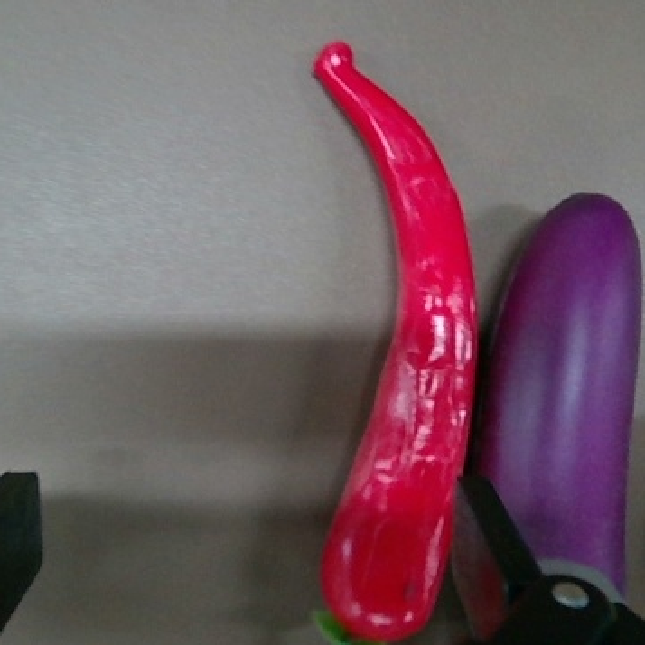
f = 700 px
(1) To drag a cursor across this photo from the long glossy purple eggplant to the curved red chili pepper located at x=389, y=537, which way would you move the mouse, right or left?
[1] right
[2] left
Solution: 2
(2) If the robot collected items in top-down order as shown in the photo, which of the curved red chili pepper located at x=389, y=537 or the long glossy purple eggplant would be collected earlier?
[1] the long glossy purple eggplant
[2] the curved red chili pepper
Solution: 1
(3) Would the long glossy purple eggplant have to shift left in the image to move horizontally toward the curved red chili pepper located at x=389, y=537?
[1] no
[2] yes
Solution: 2
